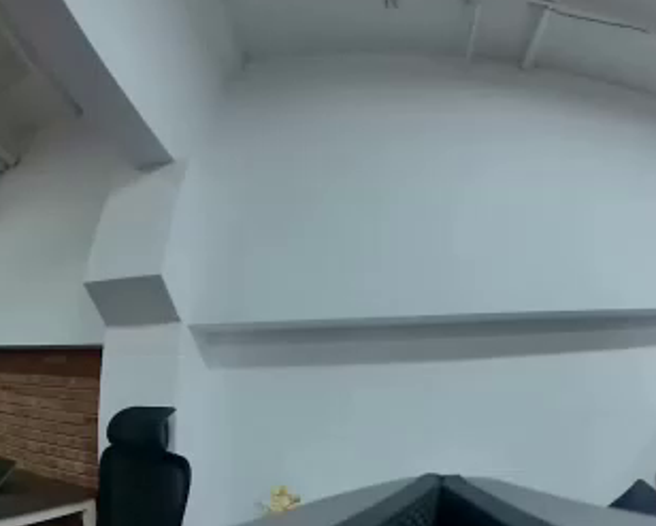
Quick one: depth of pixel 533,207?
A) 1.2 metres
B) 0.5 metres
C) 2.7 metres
A) 1.2 metres
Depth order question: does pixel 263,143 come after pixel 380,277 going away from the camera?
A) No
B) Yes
B) Yes
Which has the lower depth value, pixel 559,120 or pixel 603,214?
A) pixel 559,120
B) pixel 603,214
B) pixel 603,214
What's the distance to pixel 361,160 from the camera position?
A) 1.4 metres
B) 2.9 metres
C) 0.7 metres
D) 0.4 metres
A) 1.4 metres
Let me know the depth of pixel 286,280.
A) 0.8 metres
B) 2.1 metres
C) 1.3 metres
C) 1.3 metres
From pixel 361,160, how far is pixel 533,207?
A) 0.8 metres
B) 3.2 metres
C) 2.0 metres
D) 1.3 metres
A) 0.8 metres
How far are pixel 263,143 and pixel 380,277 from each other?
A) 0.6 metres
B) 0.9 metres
B) 0.9 metres
